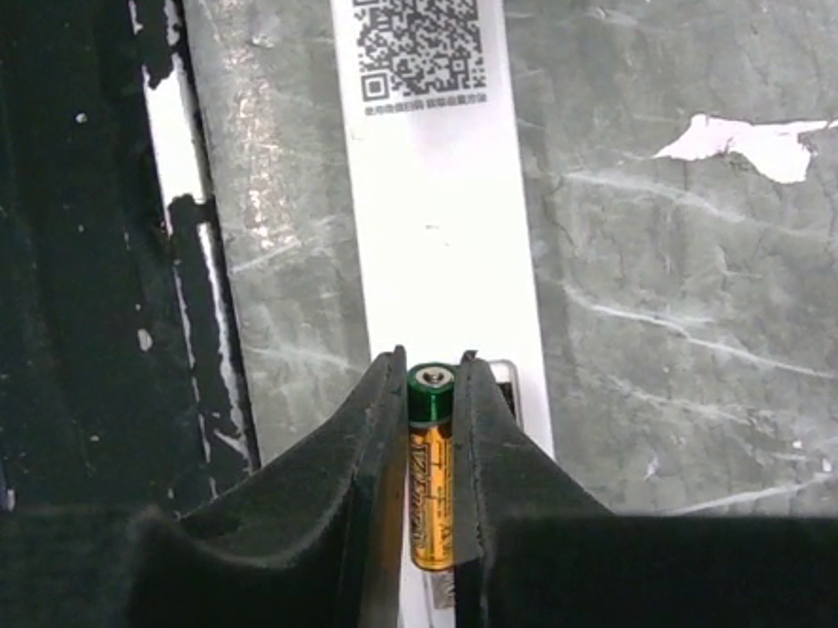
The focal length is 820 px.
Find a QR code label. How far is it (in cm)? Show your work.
Pixel: (419, 40)
Edge pixels: (357, 46), (481, 33)
Apparent span = √((481 − 357)² + (46 − 33)²) = 125 px
Physical span ≈ 2.5 cm
Depth = focal length × physical span / apparent span = 820 × 2.5 / 125 = 16.4 cm
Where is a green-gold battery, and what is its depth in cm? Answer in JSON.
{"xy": [430, 381], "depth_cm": 14.6}
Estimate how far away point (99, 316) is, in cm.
19.3
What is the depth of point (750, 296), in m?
0.18
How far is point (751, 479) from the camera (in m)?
0.18
